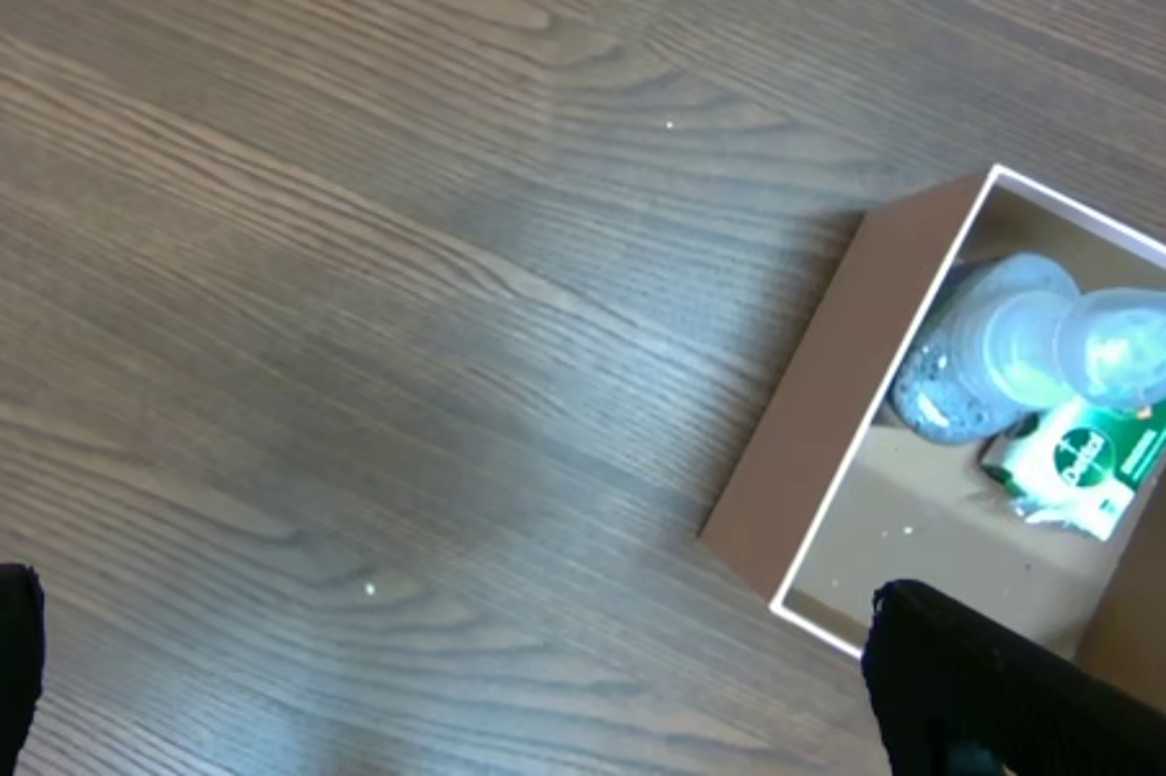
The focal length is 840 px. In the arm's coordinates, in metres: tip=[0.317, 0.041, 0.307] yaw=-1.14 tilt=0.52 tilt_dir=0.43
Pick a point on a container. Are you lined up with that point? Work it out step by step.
Container: pixel (810, 453)
Spot straight below the gripper: (458, 423)
Gap right in the image ~ 0.140 m
Gap up in the image ~ -0.006 m
Image right, in the arm's axes = (cos(yaw), sin(yaw)) = (cos(-1.14), sin(-1.14)) = (0.418, -0.909)
Image up, in the arm's axes = (-sin(yaw), cos(yaw)) = (0.909, 0.418)
Move = gap right * image right + gap up * image up = 0.140 * (0.418, -0.909) + (-0.006) * (0.909, 0.418) = (0.053, -0.130) m
New position = tip + move = (0.317, 0.041) + (0.053, -0.130) = (0.370, -0.089) m
Distance to move = sqrt(0.053**2 + (-0.130)**2) = 0.140 m
Lined up (within 0.02 m)? 0.140 >= 0.02, so no
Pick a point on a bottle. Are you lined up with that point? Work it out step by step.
Bottle: pixel (1030, 337)
Spot straight below the gripper: (458, 423)
Gap right in the image ~ 0.188 m
Gap up in the image ~ 0.039 m
Image right, in the arm's axes = (cos(yaw), sin(yaw)) = (cos(-1.14), sin(-1.14)) = (0.418, -0.909)
Image up, in the arm's axes = (-sin(yaw), cos(yaw)) = (0.909, 0.418)
Move = gap right * image right + gap up * image up = 0.188 * (0.418, -0.909) + 0.039 * (0.909, 0.418) = (0.114, -0.155) m
New position = tip + move = (0.317, 0.041) + (0.114, -0.155) = (0.431, -0.114) m
Distance to move = sqrt(0.114**2 + (-0.155)**2) = 0.192 m
Lined up (within 0.02 m)? 0.192 >= 0.02, so no
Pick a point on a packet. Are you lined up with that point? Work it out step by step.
Packet: pixel (1094, 446)
Spot straight below the gripper: (458, 423)
Gap right in the image ~ 0.288 m
Gap up in the image ~ -0.005 m
Image right, in the arm's axes = (cos(yaw), sin(yaw)) = (cos(-1.14), sin(-1.14)) = (0.418, -0.909)
Image up, in the arm's axes = (-sin(yaw), cos(yaw)) = (0.909, 0.418)
Move = gap right * image right + gap up * image up = 0.288 * (0.418, -0.909) + (-0.005) * (0.909, 0.418) = (0.116, -0.264) m
New position = tip + move = (0.317, 0.041) + (0.116, -0.264) = (0.433, -0.223) m
Distance to move = sqrt(0.116**2 + (-0.264)**2) = 0.288 m
Lined up (within 0.02 m)? 0.288 >= 0.02, so no
